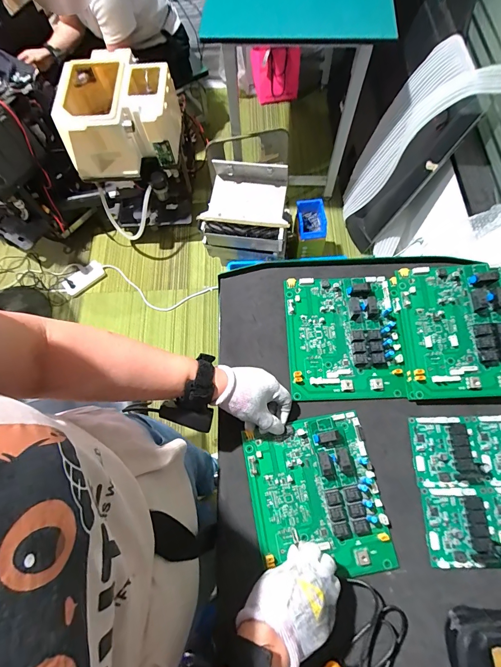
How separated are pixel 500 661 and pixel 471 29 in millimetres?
1617

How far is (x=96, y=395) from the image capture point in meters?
0.370

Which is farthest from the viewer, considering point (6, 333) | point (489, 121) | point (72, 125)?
point (72, 125)

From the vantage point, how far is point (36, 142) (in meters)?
1.297

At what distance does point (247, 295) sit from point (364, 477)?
0.325 metres

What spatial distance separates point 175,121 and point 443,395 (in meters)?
1.255

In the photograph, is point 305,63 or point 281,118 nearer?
point 305,63

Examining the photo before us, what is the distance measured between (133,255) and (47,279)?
415 millimetres

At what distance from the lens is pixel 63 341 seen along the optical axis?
0.339m

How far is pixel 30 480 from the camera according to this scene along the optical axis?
181 mm

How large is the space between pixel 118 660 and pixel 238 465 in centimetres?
26.6

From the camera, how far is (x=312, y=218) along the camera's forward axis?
134.3 centimetres

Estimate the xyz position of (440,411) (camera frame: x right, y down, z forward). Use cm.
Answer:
(27.8, 11.4, 48.6)

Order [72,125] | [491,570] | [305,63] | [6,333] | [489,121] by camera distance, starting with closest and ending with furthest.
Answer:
[6,333] < [491,570] < [489,121] < [72,125] < [305,63]

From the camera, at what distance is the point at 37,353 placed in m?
0.326

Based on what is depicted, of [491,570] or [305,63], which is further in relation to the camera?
[305,63]

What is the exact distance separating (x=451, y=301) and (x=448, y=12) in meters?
1.181

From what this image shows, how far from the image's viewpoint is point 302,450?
47.6 centimetres

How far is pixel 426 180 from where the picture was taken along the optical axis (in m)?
1.122

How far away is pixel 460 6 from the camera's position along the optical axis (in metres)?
1.063

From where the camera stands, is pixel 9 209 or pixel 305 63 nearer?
pixel 9 209

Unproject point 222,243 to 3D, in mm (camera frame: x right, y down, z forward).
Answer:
(-103, -336, 1233)

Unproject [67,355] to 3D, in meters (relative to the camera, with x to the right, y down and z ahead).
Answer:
(-0.186, 0.023, 0.339)
